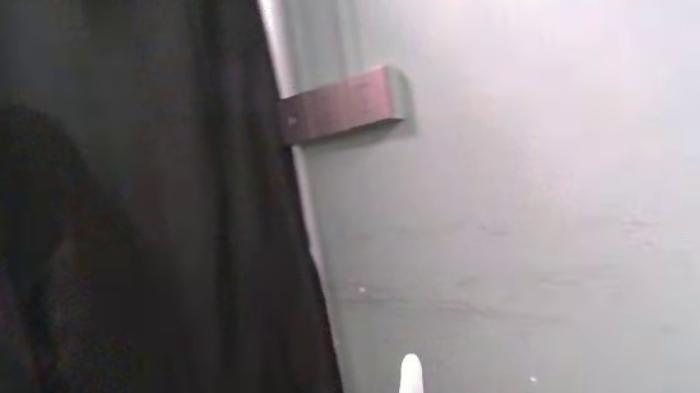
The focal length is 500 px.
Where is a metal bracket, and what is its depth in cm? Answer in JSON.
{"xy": [342, 106], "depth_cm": 88.9}
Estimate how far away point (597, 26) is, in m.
0.656
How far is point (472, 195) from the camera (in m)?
0.808
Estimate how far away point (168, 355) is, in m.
0.931
